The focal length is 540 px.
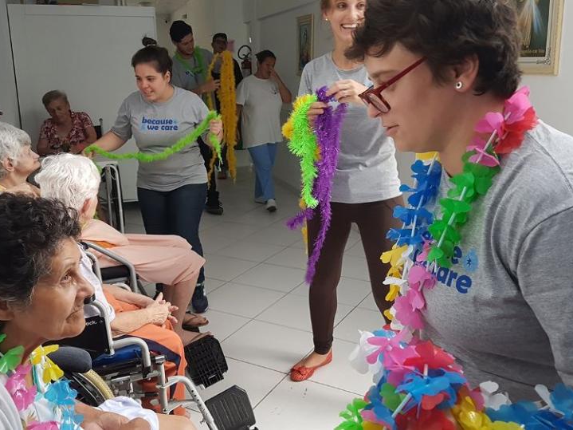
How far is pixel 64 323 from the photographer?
133cm

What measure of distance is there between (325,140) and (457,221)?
1.41 metres

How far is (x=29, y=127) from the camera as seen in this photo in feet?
18.8

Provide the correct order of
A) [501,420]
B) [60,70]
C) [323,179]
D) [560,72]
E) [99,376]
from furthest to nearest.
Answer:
[60,70], [560,72], [323,179], [99,376], [501,420]

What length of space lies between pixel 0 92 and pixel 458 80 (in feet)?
18.6

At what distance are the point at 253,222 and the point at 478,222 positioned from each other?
16.8 feet

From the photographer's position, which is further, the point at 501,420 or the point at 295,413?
the point at 295,413

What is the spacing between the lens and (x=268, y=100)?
21.6 feet

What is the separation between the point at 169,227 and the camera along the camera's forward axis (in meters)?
3.58

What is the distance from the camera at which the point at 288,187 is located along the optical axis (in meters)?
7.68

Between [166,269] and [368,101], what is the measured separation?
1954 millimetres

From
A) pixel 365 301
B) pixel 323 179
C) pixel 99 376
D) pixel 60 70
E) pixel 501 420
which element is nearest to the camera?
pixel 501 420

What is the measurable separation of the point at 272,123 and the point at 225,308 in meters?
3.32

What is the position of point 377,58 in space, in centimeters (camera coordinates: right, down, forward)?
(18, -31, 109)

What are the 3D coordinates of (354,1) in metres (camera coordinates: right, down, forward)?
(0.27, -0.86, 2.20)

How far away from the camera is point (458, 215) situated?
41.6 inches

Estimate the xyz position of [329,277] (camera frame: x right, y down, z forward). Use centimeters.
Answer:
(21, 31, 273)

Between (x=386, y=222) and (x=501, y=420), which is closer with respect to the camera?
(x=501, y=420)

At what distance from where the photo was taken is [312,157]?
2.47 metres

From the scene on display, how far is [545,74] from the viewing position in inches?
129

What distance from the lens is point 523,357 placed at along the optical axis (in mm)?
1009

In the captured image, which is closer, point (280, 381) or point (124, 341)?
point (124, 341)

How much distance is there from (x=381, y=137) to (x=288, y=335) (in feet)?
4.91
